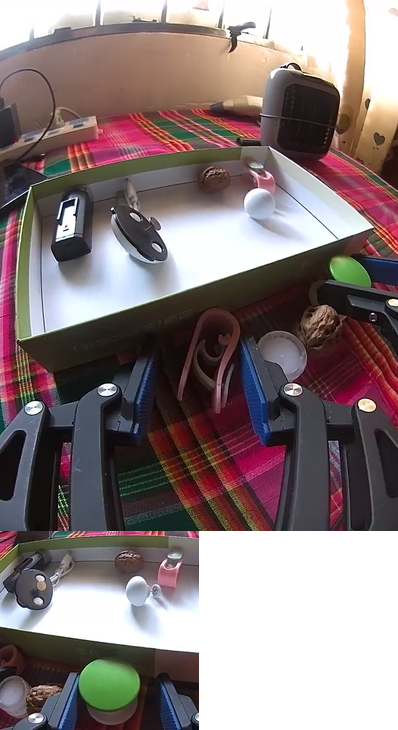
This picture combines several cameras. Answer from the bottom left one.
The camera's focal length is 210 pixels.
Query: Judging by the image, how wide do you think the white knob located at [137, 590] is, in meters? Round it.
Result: 0.02 m.
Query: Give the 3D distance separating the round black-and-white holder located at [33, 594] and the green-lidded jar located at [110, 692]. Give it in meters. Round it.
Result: 0.13 m.
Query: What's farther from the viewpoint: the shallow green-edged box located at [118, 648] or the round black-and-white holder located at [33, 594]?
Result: The round black-and-white holder.
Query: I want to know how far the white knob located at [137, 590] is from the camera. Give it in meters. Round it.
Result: 0.17 m.
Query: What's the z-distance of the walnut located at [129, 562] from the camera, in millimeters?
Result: 202 mm.
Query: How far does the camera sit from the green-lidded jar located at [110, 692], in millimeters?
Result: 103 mm.
